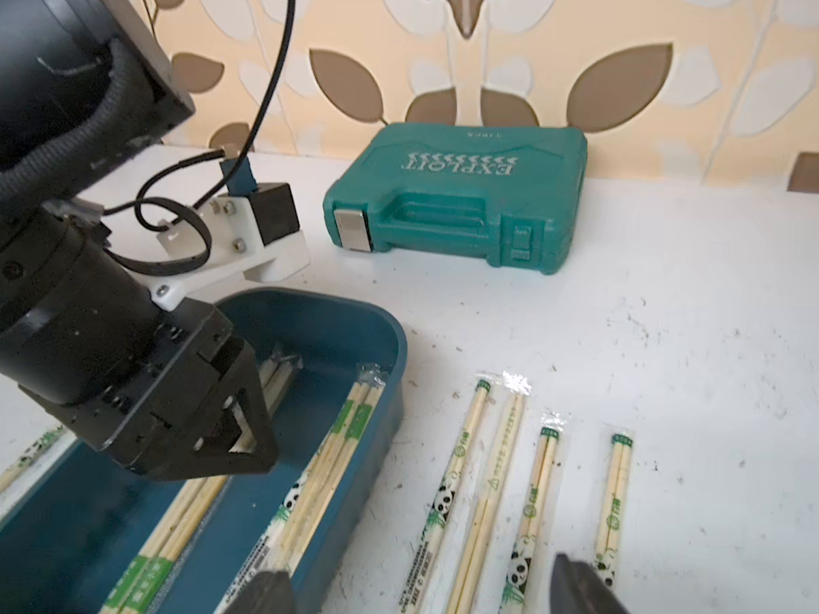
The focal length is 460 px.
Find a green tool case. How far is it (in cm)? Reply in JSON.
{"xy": [445, 189], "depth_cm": 44.5}
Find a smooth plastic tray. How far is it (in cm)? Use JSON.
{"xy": [36, 581], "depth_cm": 25.0}
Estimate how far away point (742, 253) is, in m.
0.414
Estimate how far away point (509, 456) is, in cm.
30.0
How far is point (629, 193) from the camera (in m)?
0.502
